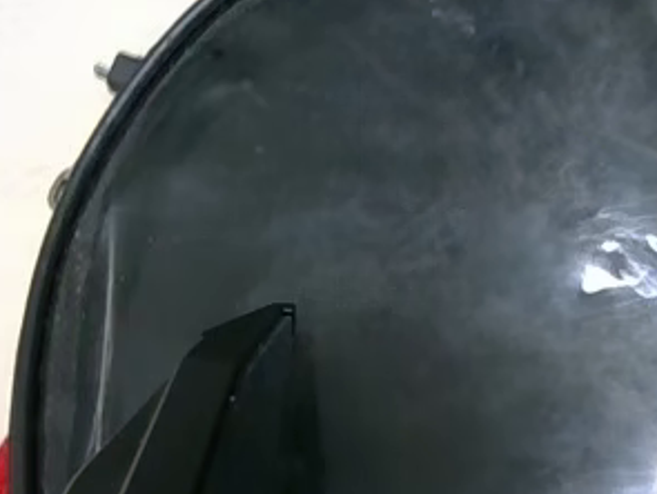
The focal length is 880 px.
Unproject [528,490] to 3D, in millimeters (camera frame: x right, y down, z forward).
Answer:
(28, 34, 119)

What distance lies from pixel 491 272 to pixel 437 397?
0.068 ft

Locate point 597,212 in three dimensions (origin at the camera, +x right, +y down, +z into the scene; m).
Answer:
(0.041, -0.005, 0.132)

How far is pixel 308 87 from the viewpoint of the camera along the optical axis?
0.484 ft

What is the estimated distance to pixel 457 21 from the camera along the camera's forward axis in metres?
0.147

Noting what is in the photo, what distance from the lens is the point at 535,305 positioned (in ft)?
0.419

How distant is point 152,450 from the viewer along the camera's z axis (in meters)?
0.090

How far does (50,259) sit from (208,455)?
0.063 metres

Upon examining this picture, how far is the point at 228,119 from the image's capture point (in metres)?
0.148

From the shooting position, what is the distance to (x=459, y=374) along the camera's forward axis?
0.414 ft

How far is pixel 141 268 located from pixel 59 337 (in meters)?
0.016

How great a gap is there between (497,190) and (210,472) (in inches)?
2.71

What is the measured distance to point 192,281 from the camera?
14.0 centimetres

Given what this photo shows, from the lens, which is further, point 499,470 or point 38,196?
point 38,196

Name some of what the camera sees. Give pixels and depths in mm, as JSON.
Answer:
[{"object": "zippered bag", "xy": [491, 216], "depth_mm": 135}]

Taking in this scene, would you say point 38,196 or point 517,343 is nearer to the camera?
point 517,343

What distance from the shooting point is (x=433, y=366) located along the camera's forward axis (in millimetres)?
128
